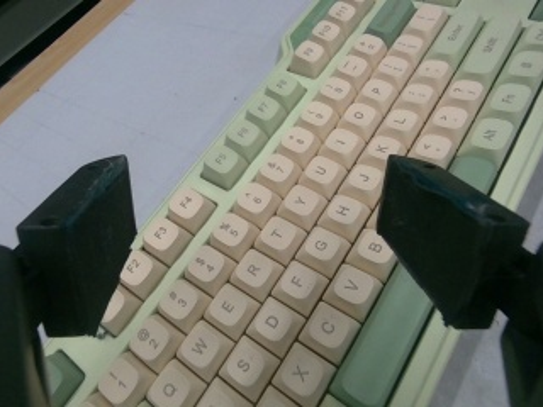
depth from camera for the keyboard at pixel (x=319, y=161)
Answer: 179mm.
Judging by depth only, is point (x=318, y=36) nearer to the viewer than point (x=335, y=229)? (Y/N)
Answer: N.
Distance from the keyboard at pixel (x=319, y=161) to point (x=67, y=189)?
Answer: 121mm.
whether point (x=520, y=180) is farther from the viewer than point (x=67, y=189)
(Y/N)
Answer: Y.
